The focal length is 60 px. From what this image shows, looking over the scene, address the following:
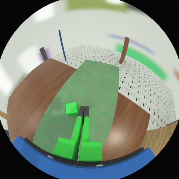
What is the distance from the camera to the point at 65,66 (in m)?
0.355

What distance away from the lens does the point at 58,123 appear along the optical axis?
0.156 m

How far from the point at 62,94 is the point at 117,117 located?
8.92 inches

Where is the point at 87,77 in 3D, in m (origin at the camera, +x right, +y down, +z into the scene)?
(-0.007, -0.058, 0.279)

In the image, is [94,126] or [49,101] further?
[49,101]

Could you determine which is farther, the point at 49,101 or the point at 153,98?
the point at 153,98

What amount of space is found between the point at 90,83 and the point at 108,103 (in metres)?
0.113

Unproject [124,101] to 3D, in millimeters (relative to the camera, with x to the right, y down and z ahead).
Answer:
(138, 46, 200)

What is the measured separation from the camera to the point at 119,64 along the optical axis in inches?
83.67

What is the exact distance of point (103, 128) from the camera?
0.487 ft

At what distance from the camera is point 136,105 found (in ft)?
0.604

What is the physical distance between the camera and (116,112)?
177 mm

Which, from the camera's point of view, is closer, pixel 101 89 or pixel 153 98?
pixel 101 89

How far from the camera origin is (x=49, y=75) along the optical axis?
1.024ft

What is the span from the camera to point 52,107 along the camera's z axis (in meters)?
0.189

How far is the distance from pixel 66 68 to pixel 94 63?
0.609 feet

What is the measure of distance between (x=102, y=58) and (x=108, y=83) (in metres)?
2.603
